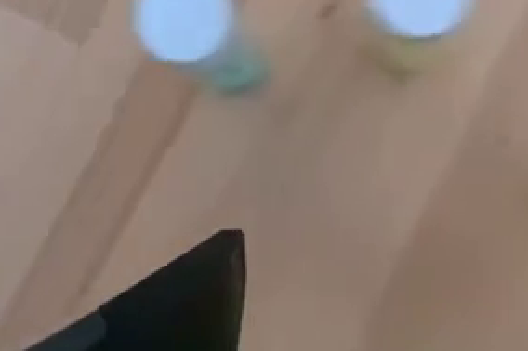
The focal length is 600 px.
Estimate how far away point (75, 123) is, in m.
0.223
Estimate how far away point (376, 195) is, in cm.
21.8
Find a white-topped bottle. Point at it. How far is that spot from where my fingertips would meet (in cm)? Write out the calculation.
Where the fingertips would meet: at (403, 256), depth ≈ 10.9 cm
White-topped bottle: at (186, 17), depth ≈ 16.1 cm
Ahead = object depth − fingertip depth = 16.1 − 10.9 = 5.2 cm
Right of the fingertips ≈ -5.3 cm
Down from the fingertips ≈ -5.5 cm
Distance = √(ahead² + right² + down²) = √(5.2² + (-5.3)² + (-5.5)²) = 9.2 cm
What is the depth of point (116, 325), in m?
0.069
